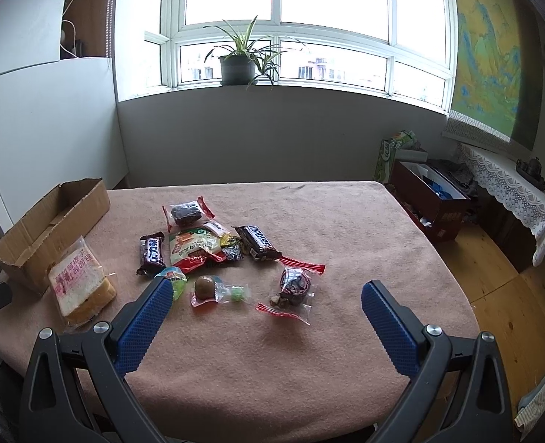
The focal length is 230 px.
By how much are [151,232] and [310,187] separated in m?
0.311

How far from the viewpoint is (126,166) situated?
830mm

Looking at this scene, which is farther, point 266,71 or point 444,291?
point 266,71

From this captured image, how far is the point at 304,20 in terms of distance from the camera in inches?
43.66

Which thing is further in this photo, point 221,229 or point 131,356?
point 221,229

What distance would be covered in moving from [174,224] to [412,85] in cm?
200.5

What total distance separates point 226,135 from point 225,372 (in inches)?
31.92

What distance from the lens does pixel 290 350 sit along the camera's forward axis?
0.632 ft

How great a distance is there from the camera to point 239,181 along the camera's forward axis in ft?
3.069

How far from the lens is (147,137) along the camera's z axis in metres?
0.778

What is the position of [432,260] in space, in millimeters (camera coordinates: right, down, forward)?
(245, 61, 283)

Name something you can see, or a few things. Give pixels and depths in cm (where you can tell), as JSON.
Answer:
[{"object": "round brown sweet", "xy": [207, 288], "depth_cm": 23.6}, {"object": "lace-covered shelf", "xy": [505, 181]}, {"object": "dark candy bar", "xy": [259, 243], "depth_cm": 29.0}, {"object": "dark wrapped sweet", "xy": [294, 288], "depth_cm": 22.4}, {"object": "pinkish-brown cloth", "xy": [338, 233], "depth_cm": 34.5}, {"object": "potted plant", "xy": [238, 66], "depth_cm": 67.6}]

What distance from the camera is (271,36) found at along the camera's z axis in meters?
1.143

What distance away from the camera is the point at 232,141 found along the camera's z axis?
835mm

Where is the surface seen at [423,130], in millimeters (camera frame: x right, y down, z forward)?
(722, -423, 847)

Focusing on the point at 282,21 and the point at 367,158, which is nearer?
the point at 367,158

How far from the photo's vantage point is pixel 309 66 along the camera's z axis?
51.54 inches

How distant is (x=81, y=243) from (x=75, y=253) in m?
0.018
